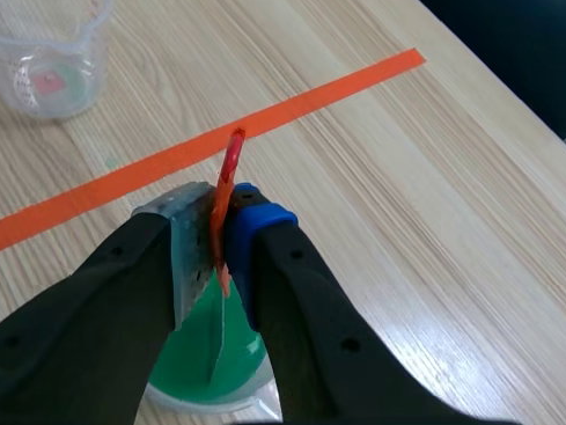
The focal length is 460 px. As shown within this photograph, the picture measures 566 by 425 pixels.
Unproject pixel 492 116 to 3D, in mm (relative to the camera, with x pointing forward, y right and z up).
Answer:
(432, 198, 92)

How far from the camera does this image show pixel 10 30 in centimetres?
31.4

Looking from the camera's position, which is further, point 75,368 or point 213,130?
point 213,130

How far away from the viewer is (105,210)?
29.4cm

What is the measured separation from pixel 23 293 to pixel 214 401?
12.8 cm

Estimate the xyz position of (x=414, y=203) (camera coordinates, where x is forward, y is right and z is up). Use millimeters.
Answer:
(363, 104, 8)

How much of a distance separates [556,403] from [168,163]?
12.34 inches

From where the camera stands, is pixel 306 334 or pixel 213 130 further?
pixel 213 130

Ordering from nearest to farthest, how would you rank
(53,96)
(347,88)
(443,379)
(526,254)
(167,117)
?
(53,96), (443,379), (167,117), (526,254), (347,88)

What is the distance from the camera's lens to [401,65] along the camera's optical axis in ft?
1.419

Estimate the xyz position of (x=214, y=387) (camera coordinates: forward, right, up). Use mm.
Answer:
(244, -37, -93)

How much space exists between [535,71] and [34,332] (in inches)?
20.49

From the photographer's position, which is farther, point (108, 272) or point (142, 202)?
point (142, 202)

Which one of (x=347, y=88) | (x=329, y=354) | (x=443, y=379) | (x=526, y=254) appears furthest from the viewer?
(x=347, y=88)

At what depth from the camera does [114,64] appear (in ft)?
1.145

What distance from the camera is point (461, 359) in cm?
31.4

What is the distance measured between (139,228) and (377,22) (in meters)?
0.425

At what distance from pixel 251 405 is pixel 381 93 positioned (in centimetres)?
28.2

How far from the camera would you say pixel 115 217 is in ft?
0.962

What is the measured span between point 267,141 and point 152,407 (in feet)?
0.658

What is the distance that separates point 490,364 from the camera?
0.319 metres

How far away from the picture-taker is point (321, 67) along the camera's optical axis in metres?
0.404

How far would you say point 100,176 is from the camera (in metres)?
0.303
